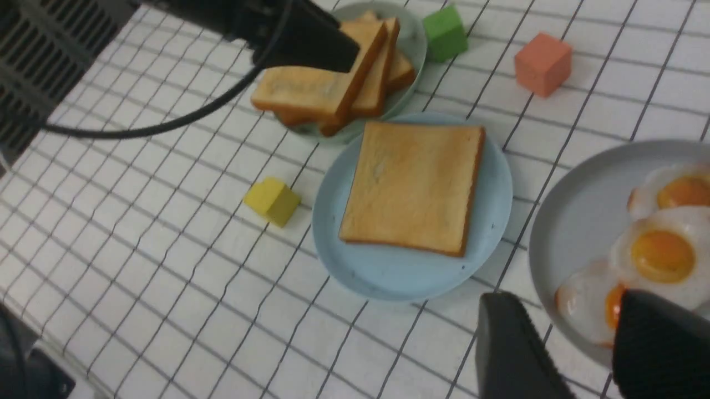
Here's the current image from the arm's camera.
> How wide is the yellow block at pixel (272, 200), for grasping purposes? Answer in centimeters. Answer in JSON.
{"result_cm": 4.9}
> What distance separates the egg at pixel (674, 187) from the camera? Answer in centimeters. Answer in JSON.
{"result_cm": 38.2}
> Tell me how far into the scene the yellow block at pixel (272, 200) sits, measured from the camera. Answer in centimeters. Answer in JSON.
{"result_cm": 49.5}
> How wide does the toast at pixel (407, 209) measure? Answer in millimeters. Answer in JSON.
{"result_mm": 116}
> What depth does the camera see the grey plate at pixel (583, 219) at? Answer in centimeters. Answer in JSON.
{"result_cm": 40.6}
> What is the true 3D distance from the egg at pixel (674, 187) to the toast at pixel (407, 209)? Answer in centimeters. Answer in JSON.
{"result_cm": 20.7}
